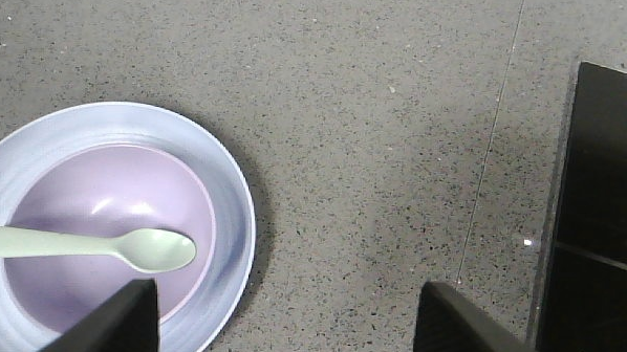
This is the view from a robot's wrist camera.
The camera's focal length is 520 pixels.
- Distance from the jaw tips to the small spoon along the approach axis? Round it. Answer in a sentence.
- Counting only the direction the gripper points, the small spoon is ahead of the jaw tips by 9 inches.
- Distance from the jaw tips to the lavender bowl at (52, 176) along the approach axis? Round it. Answer in a sentence.
- Counting only the direction the gripper points, the lavender bowl at (52, 176) is ahead of the jaw tips by 9 inches.
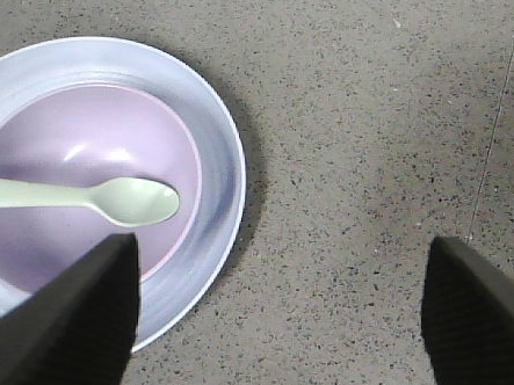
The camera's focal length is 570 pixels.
- Distance from the jaw tips to the purple bowl at (84, 135) along the approach axis? Round it. Answer in a sentence.
- Counting only the direction the gripper points, the purple bowl at (84, 135) is ahead of the jaw tips by 10 inches.
- Distance from the jaw tips to the small spoon along the approach axis? Round it. Answer in a sentence.
- Counting only the direction the gripper points, the small spoon is ahead of the jaw tips by 9 inches.
